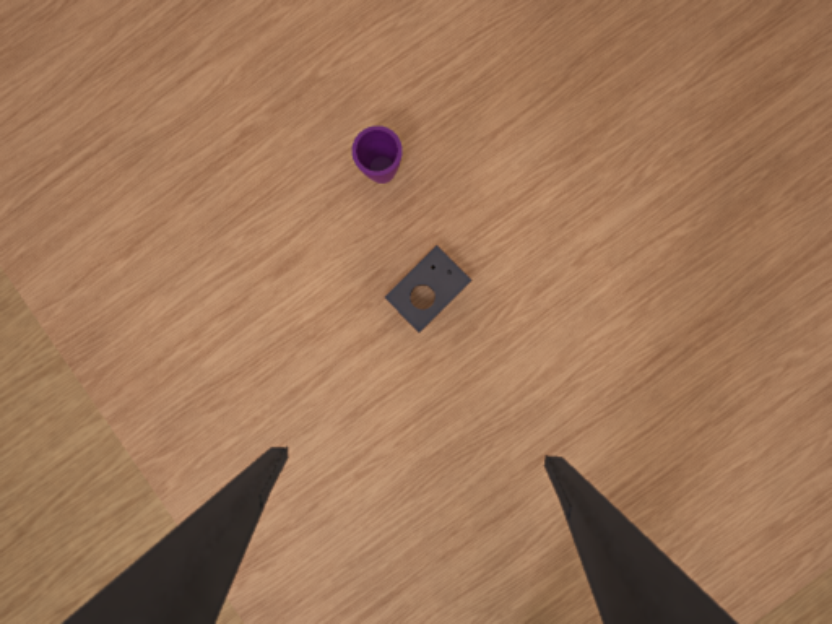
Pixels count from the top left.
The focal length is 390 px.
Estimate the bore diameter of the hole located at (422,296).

2.4 centimetres.

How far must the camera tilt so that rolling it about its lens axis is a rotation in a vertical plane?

88°.

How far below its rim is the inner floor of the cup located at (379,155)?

3.8 centimetres.

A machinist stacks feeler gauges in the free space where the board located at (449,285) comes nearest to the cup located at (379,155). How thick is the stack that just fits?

7.6 centimetres.

